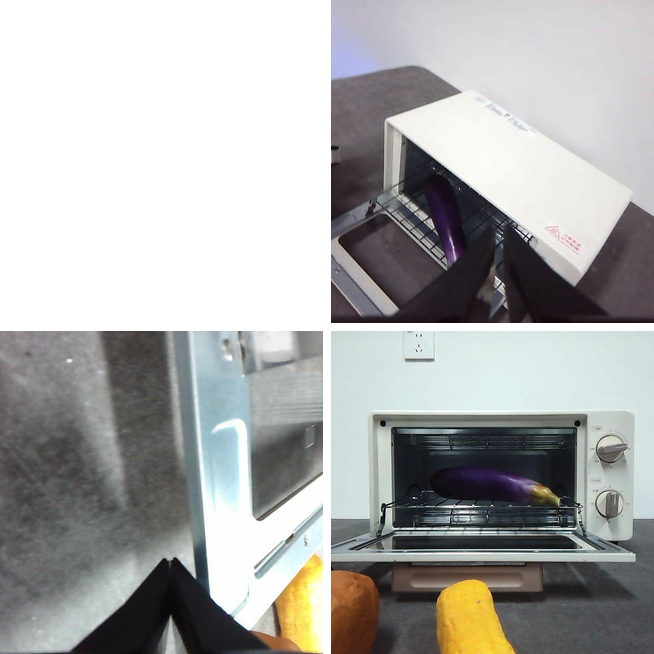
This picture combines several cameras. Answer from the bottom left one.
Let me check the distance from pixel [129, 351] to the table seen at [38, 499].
About 6.7 cm.

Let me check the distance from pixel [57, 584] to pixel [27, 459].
About 4.7 cm.

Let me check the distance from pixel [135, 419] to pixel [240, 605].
About 8.8 cm.

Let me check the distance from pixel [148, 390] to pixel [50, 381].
About 4.4 cm.

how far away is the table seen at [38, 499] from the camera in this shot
About 10.5 cm.

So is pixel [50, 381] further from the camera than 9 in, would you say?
Nope.

